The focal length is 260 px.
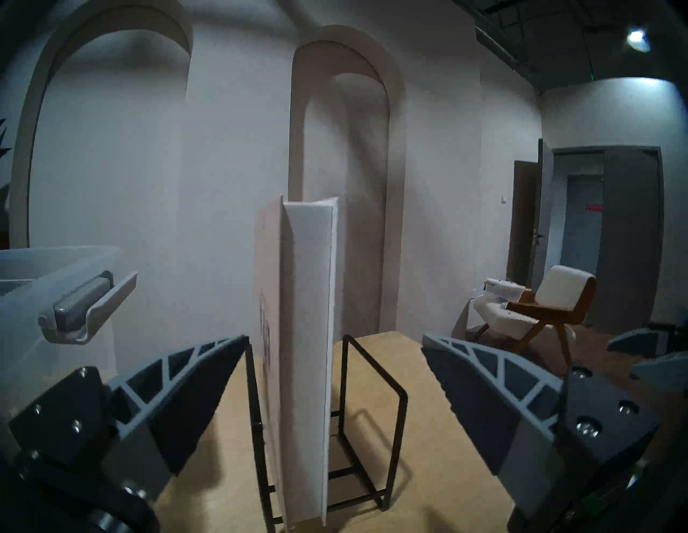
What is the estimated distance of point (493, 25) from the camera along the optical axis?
6.797 ft

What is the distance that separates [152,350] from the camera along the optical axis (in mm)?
1254

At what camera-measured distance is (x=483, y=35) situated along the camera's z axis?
7.007ft

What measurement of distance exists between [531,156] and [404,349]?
3643mm

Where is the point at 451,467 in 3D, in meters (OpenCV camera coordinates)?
(0.129, 0.231, 0.262)

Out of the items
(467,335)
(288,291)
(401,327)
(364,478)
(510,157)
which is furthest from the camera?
(510,157)

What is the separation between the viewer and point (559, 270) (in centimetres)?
188.9

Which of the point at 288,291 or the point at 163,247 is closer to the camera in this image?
the point at 288,291

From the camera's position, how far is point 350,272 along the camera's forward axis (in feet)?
5.912

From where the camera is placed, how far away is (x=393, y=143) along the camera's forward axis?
175.3cm

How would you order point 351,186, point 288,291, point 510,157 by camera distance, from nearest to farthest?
1. point 288,291
2. point 351,186
3. point 510,157

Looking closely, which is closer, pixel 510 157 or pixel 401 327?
pixel 401 327

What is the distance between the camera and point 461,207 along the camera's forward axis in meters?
1.995

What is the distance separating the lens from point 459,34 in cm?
179.4

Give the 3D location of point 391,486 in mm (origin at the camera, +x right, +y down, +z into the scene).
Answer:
(47, 196, 204)

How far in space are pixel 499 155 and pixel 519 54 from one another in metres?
1.416

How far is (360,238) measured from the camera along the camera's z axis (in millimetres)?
1808

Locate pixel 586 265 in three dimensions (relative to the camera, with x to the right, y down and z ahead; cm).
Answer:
(449.0, 2.1, 401.9)

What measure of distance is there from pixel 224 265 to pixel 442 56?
2119mm

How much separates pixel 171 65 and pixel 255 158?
672mm

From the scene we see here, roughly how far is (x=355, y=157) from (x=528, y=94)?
2966 millimetres

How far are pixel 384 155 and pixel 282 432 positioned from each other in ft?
6.280

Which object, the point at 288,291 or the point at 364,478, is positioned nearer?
the point at 288,291
